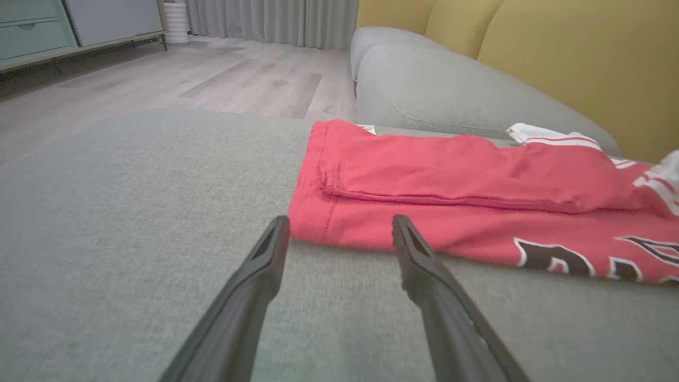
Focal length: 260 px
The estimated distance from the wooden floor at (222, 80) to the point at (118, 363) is seventy-seven inches.
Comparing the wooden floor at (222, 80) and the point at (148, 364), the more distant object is the wooden floor at (222, 80).
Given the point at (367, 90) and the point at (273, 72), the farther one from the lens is the point at (273, 72).
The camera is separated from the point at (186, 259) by six inches.
